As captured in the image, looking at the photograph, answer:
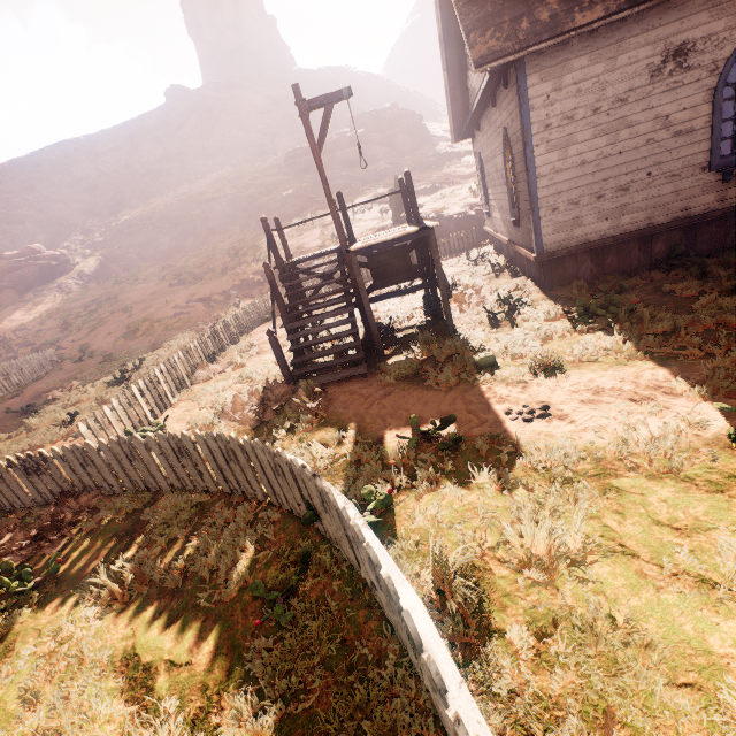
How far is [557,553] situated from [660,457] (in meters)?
1.62

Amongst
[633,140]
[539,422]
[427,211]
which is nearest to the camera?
[539,422]

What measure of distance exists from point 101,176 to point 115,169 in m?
2.26

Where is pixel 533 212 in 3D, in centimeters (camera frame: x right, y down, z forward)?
(380, -359, 848)

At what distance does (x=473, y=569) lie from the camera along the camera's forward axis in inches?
122

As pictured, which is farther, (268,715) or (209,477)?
(209,477)

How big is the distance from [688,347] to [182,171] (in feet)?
223

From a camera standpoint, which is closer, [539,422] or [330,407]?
[539,422]

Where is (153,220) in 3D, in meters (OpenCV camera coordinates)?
(-26.04, -17.94, 44.69)

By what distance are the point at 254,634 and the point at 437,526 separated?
186 centimetres

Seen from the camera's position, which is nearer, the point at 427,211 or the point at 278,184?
the point at 427,211

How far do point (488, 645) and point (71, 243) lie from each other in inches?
2359

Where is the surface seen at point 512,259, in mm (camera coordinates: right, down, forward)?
(5108, -3846, 13023)

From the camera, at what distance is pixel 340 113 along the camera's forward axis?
60.8 m

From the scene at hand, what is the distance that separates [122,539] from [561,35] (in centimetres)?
1108

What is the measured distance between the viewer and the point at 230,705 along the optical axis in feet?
8.80

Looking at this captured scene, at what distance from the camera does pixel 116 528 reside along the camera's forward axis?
525 cm

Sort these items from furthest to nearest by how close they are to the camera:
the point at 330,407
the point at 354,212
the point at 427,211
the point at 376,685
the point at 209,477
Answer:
1. the point at 354,212
2. the point at 427,211
3. the point at 330,407
4. the point at 209,477
5. the point at 376,685

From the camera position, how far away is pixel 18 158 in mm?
54531

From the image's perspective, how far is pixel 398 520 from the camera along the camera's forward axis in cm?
385

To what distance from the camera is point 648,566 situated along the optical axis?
274 centimetres

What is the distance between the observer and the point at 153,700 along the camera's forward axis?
2734mm

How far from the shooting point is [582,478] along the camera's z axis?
12.0ft
